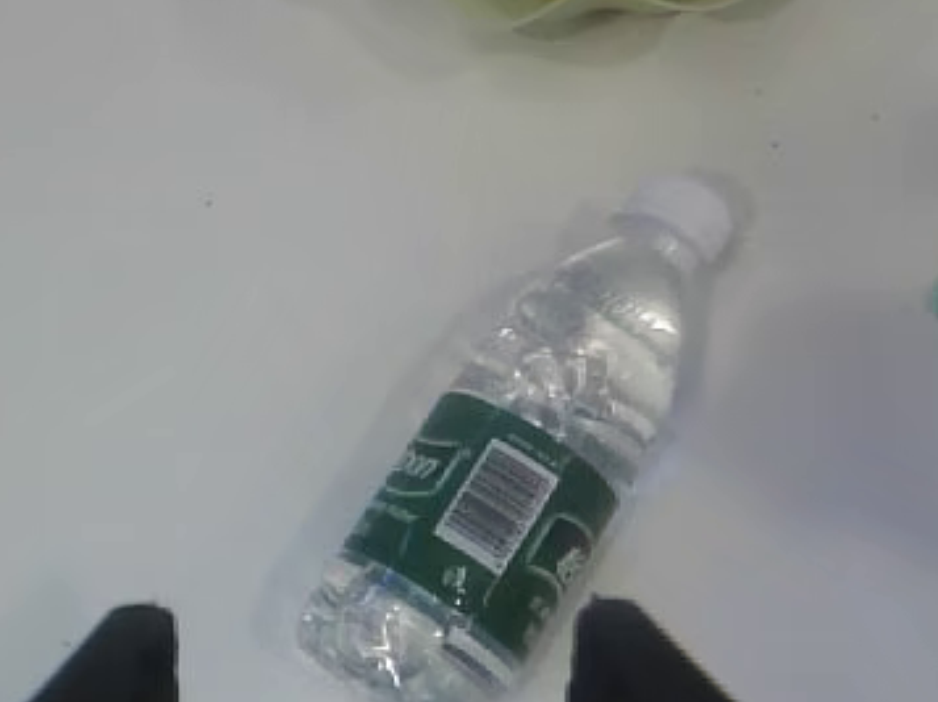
Measuring how far the bottle at pixel x=487, y=521 is from the white cap at pixel x=692, y=206, with the tape's end hooked on the bottle at pixel x=487, y=521, which way does the tape run across the photo: left or right?
Right
If I put my fingers on the right side of the bottle at pixel x=487, y=521, from the camera's view, are they between the bottle at pixel x=487, y=521 and the white cap at pixel x=692, y=206?
Yes
If the robot collected items in top-down order as shown in the photo, which of the white cap at pixel x=692, y=206 or the bottle at pixel x=487, y=521 would be collected earlier?
The white cap
Starting a slow downward pan at the top of the picture, which would a viewer see before the other: the bottle at pixel x=487, y=521 or the white cap at pixel x=692, y=206?
The white cap
